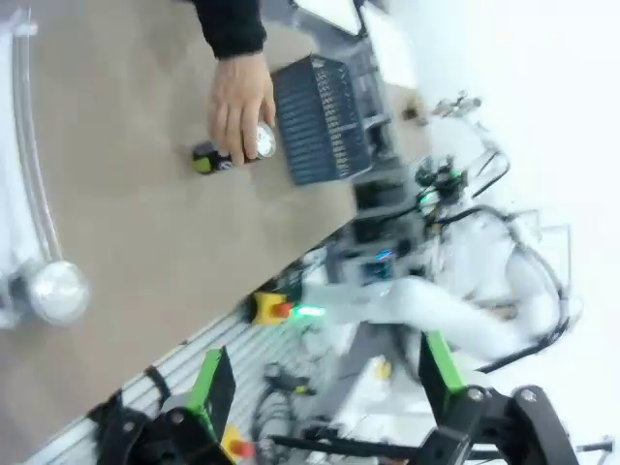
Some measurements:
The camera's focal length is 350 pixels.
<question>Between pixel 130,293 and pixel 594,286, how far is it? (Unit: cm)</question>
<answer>I get 463.4 cm.</answer>
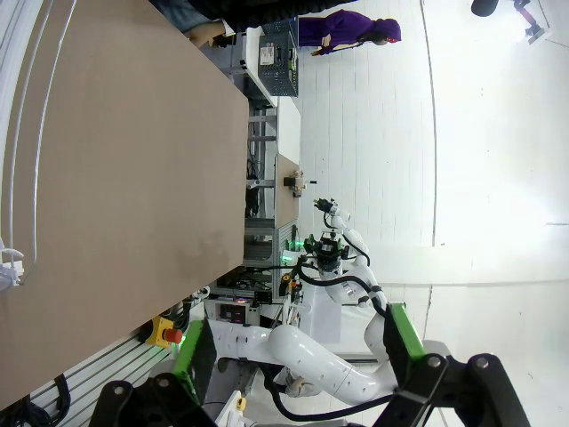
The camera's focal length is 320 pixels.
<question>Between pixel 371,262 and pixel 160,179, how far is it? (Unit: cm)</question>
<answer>I get 397.8 cm.</answer>
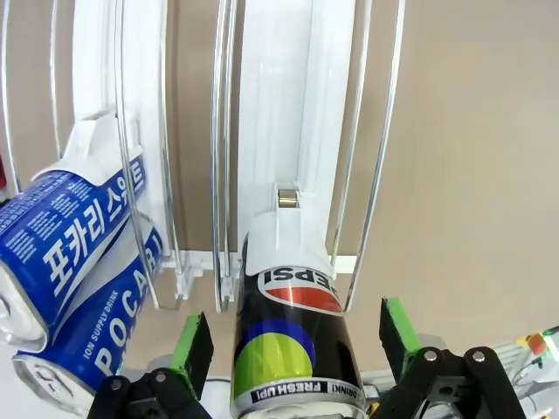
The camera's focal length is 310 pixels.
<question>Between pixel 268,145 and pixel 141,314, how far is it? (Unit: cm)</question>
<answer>I get 19.9 cm.</answer>
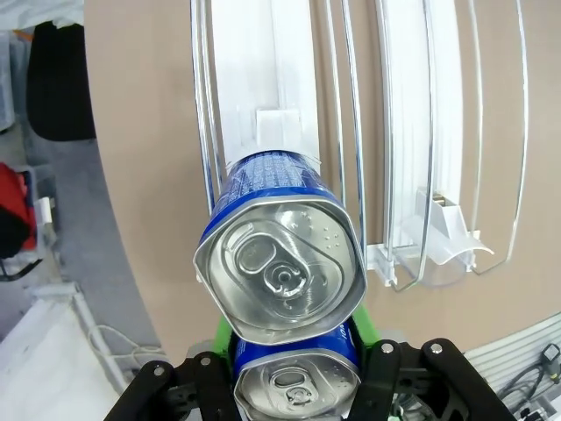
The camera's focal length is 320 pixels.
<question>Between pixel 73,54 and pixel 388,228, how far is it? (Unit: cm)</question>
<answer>I get 79.0 cm.</answer>
